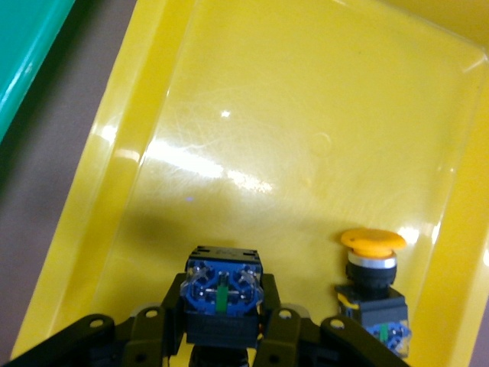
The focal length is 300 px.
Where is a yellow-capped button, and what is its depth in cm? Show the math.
Pixel: (372, 244)
Edge pixels: (343, 243), (406, 243)
Apparent size = 406 - 343 = 63 px
Real size ~ 3.9 cm
Distance = focal length * real size / apparent size = 300 * 3.9 / 63 = 18.6 cm
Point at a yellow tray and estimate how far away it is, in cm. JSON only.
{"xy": [272, 126], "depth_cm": 19.8}
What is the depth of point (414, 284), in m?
0.217
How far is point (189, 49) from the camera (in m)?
0.189
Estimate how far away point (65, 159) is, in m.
0.177
